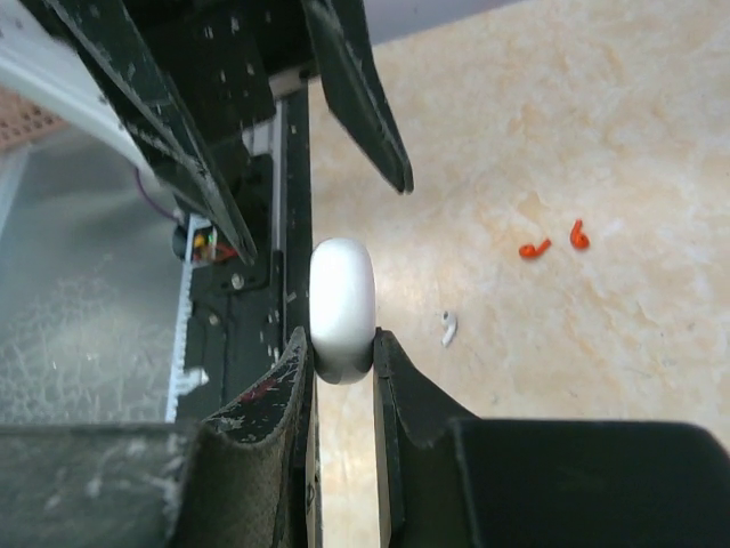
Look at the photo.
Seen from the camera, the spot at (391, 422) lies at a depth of 84 mm.
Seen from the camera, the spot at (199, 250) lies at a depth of 558 mm.
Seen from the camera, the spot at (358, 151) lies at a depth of 560 mm.
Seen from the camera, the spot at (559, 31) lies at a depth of 556 mm.
